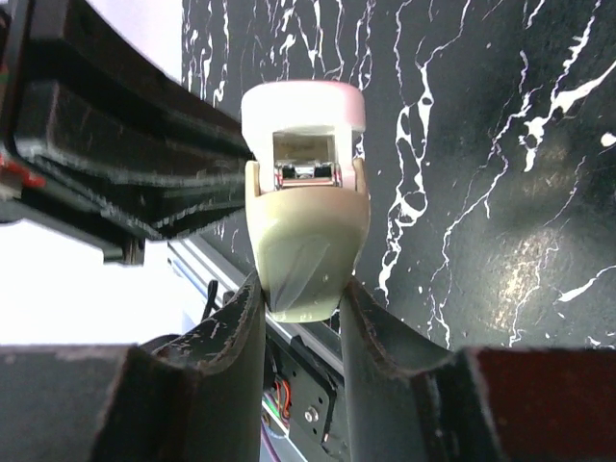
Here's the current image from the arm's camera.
The spot at pixel (207,349) sits 0.08 meters from the camera.
The spot at pixel (388,286) sits 0.28 meters from the camera.
The spot at pixel (405,326) sits 0.09 meters from the camera.
The spot at pixel (320,122) sits 0.09 meters from the camera.
The spot at pixel (522,412) sits 0.03 meters from the camera.
